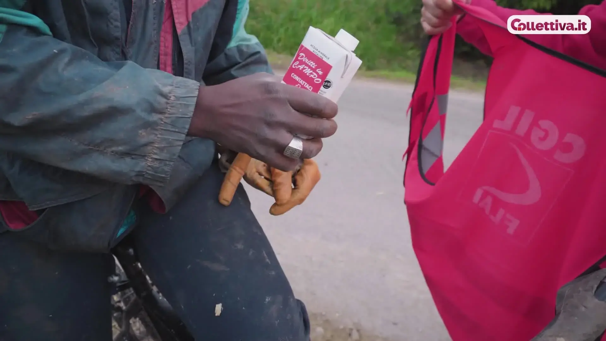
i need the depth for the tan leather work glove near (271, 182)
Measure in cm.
84.3
